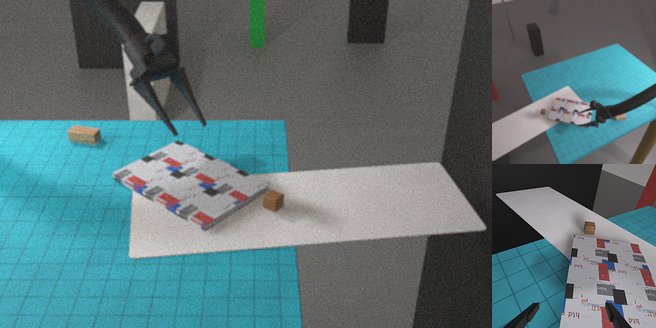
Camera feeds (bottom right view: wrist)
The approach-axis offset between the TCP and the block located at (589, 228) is 17.9 cm.
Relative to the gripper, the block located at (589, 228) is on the right.
